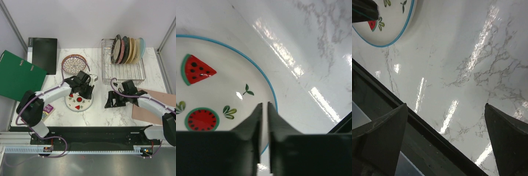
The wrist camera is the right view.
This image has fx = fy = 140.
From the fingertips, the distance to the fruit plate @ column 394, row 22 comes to 17.5 centimeters.
